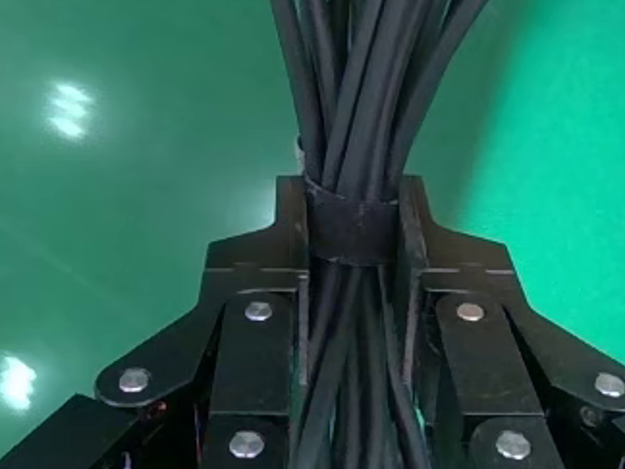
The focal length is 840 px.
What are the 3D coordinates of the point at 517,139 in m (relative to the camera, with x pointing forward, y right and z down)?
(0.411, 0.101, -0.047)

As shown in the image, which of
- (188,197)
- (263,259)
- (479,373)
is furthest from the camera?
(188,197)

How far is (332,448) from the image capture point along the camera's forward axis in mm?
162

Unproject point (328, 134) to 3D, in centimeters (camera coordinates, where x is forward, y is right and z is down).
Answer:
(15.0, 0.3, -1.8)

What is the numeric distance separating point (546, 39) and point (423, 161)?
0.089 m

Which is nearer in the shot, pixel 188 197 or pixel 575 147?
pixel 575 147

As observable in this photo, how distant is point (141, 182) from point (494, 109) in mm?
257

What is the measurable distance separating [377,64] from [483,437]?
70 millimetres

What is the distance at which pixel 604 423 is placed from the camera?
105 millimetres

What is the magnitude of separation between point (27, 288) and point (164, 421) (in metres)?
0.588

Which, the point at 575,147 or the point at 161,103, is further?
the point at 161,103

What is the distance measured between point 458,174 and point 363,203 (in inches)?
11.45

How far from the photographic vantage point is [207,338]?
119 millimetres

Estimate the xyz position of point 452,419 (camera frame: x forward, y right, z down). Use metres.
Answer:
(0.107, 0.018, 0.023)

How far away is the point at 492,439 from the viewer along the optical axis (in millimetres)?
97

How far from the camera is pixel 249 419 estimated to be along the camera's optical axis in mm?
100

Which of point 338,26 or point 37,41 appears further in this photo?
point 37,41

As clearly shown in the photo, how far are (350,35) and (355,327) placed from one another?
54 millimetres

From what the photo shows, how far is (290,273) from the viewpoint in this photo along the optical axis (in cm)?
13.4

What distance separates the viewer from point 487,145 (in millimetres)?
421

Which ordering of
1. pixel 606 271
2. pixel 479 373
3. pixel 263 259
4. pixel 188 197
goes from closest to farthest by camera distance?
pixel 479 373
pixel 263 259
pixel 606 271
pixel 188 197

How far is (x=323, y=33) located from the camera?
0.484 feet

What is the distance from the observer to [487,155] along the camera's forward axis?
16.61 inches
